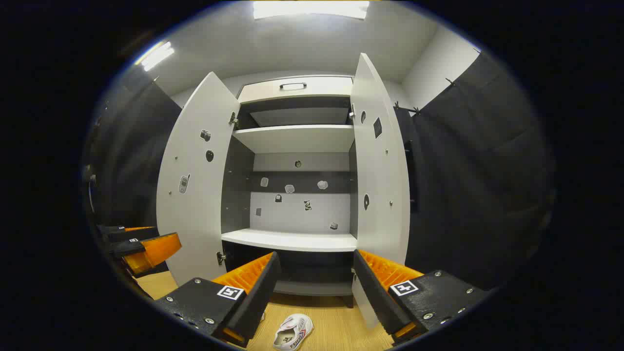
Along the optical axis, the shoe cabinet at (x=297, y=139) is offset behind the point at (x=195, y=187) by 272 millimeters.
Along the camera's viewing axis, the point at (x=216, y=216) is 463 millimeters out.
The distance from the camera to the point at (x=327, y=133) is 573 millimeters.
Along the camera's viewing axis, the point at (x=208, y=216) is 417 millimeters out.
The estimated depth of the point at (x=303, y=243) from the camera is 501 millimeters.
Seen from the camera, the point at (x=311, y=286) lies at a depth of 488 millimeters.
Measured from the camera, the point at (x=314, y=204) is 778 millimeters away.
